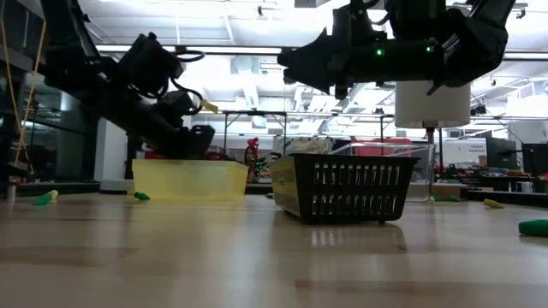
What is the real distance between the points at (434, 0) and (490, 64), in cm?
10.7
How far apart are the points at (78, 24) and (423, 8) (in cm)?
47.9
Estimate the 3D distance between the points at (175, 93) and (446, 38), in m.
0.424
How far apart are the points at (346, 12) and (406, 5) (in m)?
0.112
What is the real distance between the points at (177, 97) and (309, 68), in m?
0.236
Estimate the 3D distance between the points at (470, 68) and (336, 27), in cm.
18.4
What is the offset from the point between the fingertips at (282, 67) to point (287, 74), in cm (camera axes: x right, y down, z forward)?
0.9, 0.7, 1.8
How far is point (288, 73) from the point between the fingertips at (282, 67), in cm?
2.1
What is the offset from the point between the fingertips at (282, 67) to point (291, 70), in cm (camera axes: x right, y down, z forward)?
1.5, 0.0, 1.7
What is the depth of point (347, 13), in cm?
30.9
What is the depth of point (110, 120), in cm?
39.6
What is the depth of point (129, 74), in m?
0.391
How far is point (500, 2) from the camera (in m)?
0.365
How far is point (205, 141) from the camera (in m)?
0.436
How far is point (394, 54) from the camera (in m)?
0.357
